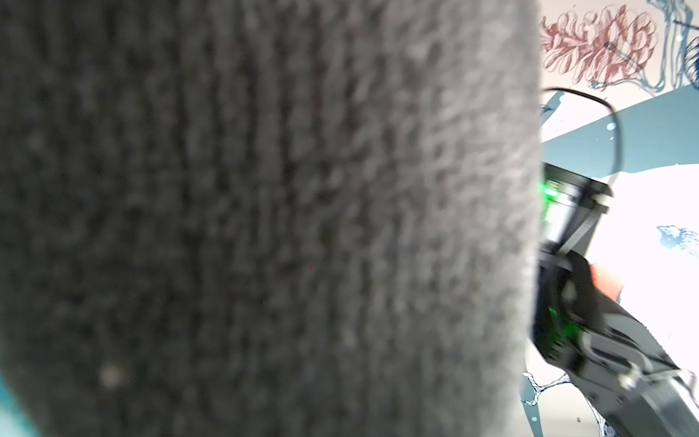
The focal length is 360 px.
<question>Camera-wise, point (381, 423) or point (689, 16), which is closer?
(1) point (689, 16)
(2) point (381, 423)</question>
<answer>(2)</answer>
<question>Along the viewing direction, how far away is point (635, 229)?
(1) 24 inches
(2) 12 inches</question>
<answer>(1)</answer>
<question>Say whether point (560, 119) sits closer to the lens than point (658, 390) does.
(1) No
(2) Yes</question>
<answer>(1)</answer>
